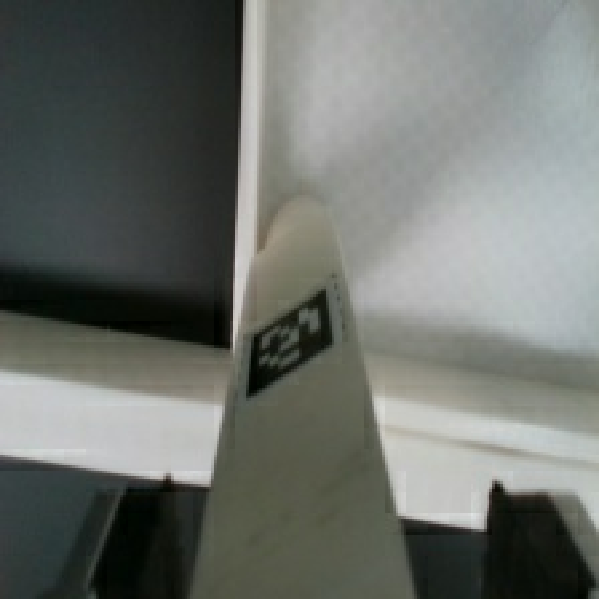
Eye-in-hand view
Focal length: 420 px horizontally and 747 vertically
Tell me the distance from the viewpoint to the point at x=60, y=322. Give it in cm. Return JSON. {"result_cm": 18.0}
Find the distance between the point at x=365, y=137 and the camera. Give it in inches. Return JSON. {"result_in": 6.6}
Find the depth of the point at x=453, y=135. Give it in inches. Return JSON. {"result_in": 6.7}
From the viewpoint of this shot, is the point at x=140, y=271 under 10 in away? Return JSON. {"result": true}
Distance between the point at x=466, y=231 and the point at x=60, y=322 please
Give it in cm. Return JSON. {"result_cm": 17.2}
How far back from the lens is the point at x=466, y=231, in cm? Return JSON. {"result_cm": 17.6}
